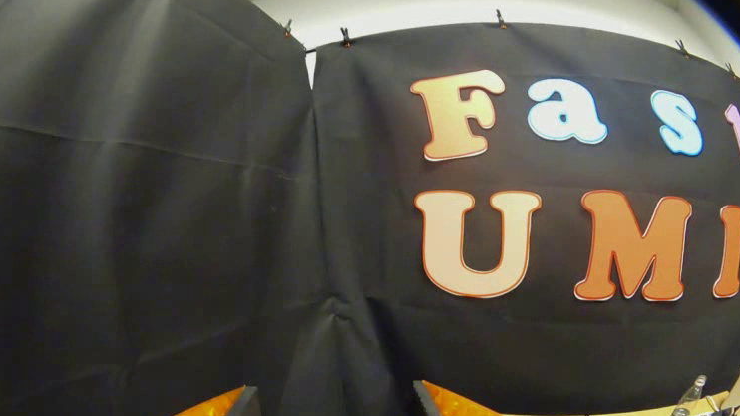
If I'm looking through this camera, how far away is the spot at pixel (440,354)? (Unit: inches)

~28.1 inches

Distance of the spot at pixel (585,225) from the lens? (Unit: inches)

~25.4 inches

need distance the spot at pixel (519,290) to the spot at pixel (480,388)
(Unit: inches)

~12.0 inches

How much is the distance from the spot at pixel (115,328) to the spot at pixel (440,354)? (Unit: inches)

~28.2 inches

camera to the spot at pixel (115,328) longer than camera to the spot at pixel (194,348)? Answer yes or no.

no

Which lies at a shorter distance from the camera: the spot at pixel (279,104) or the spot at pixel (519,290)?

the spot at pixel (519,290)

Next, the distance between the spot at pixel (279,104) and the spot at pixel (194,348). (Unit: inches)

~29.3 inches

